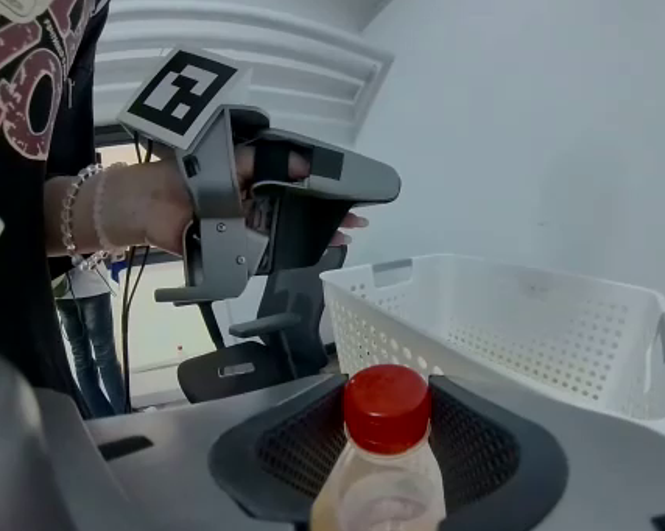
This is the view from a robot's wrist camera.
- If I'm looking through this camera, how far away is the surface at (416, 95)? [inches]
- about 37.6 in
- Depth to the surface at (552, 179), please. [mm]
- about 499 mm
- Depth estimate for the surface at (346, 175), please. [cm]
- about 14.7 cm
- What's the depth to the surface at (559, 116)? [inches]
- about 16.8 in
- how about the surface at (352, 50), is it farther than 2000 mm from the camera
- no
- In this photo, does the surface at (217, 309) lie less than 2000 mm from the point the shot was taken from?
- yes
